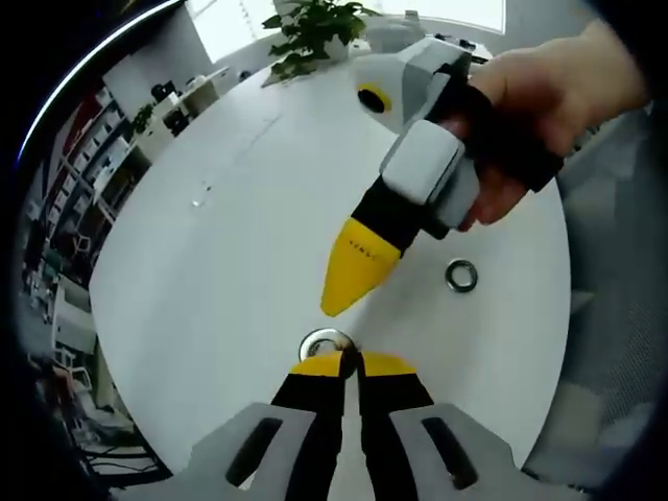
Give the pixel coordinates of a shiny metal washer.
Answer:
(324, 341)

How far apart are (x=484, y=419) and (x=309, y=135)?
0.48 meters

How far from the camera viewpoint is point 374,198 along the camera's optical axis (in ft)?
0.29

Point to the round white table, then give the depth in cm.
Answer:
(230, 261), 26.1 cm

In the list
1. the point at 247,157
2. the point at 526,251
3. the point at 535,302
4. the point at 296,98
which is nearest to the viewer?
the point at 535,302

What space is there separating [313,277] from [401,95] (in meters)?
0.19

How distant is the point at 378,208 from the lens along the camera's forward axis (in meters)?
0.09

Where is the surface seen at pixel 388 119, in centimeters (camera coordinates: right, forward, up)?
(2.8, 13.1, 9.3)

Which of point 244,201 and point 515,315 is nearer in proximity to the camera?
point 515,315

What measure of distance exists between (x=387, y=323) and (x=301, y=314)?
8.7cm

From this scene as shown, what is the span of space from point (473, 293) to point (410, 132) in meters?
0.18

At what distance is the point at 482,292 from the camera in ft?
0.63

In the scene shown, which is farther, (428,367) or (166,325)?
(166,325)

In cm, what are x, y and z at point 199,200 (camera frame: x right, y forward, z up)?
(-28.0, 33.9, 10.0)

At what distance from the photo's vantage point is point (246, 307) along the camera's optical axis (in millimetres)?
228

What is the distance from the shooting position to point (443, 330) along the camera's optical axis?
185mm

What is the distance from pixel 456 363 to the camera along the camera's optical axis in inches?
6.62

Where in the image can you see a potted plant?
(313,31)

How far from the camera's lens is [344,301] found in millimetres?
101

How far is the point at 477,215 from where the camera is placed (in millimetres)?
126
